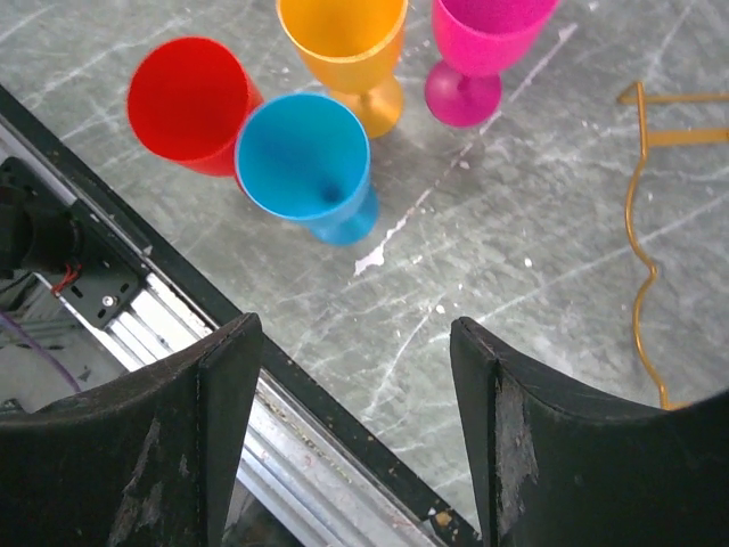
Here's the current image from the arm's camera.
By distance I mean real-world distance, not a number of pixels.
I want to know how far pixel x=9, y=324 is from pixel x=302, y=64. 16 inches
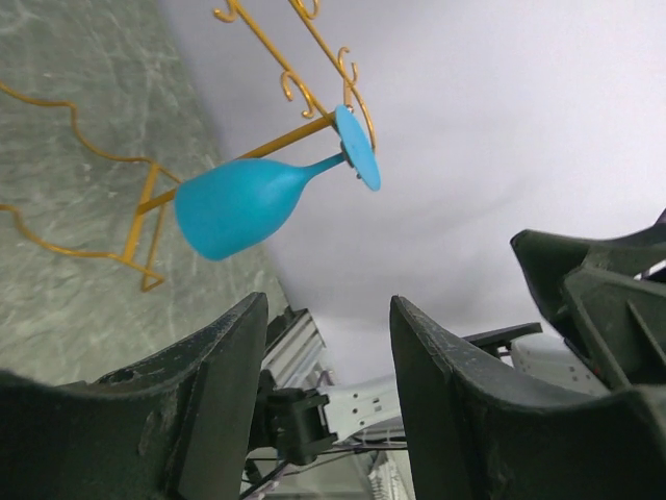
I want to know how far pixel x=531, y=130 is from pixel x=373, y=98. 10 inches
